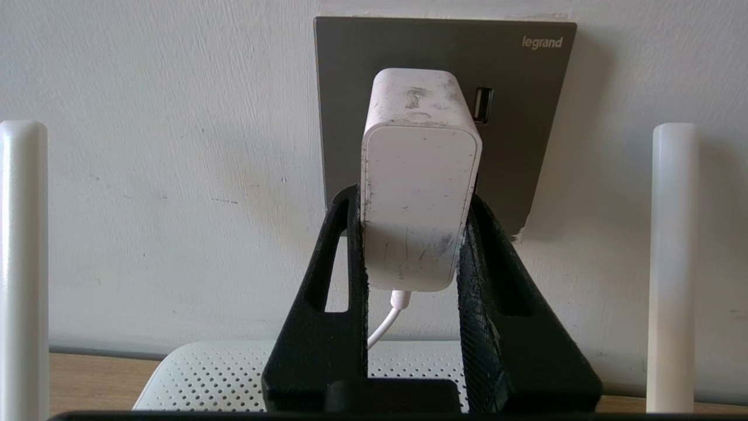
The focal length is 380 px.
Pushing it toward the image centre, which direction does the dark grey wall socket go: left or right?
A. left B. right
A
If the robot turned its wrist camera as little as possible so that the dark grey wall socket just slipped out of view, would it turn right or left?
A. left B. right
A
